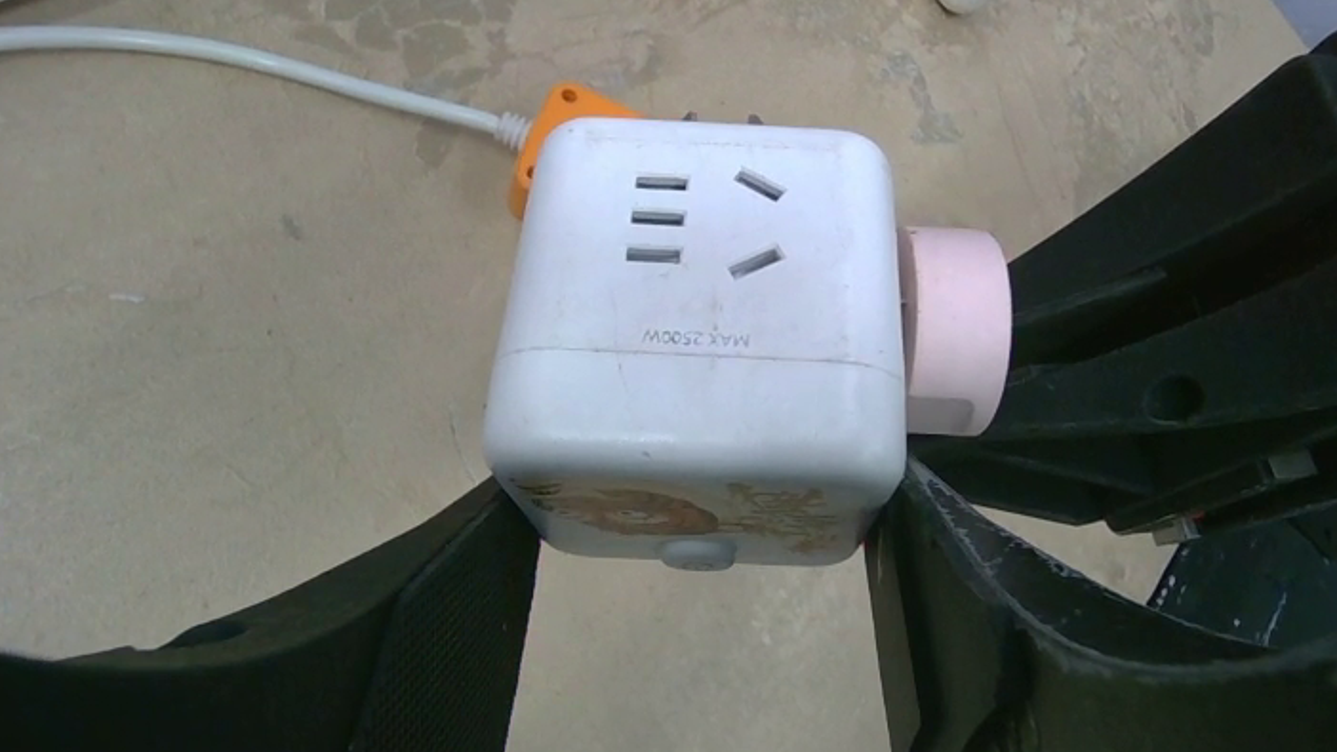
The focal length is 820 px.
the white cube adapter near (698,429) grip opening = 0.054 m
the white cube adapter near (698,429) z distance from camera = 0.103 m
